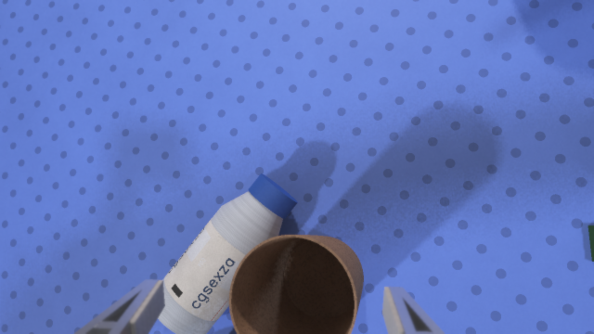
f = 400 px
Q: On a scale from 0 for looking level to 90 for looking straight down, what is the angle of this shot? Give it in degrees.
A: roughly 75 degrees
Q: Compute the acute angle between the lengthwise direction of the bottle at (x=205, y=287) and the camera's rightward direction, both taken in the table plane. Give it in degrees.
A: roughly 50 degrees
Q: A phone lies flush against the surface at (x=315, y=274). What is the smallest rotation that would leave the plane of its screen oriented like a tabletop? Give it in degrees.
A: roughly 0 degrees
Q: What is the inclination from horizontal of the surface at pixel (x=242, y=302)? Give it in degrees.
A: roughly 89 degrees
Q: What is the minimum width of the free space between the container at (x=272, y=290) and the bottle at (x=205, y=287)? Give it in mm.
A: roughly 6 millimeters
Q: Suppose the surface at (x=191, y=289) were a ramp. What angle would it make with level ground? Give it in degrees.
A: roughly 6 degrees
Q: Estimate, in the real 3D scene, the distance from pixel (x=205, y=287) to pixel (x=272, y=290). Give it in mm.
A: roughly 39 millimeters
